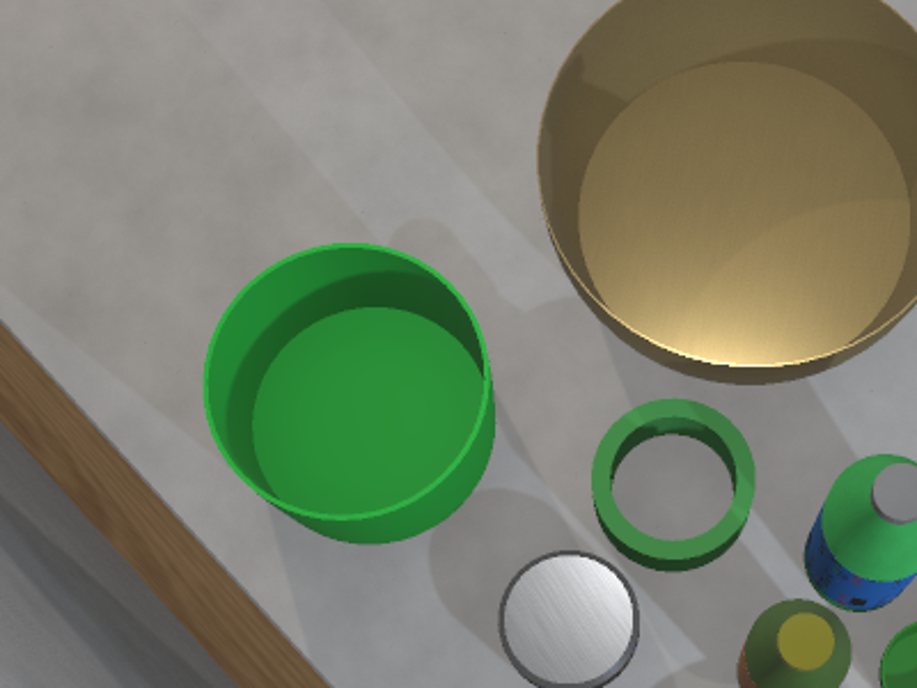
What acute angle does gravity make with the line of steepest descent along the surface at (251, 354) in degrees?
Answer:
3 degrees
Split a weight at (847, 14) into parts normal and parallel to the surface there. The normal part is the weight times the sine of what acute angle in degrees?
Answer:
6 degrees
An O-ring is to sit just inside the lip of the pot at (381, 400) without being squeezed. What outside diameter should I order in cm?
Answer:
16cm
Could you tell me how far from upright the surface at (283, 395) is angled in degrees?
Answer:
90 degrees
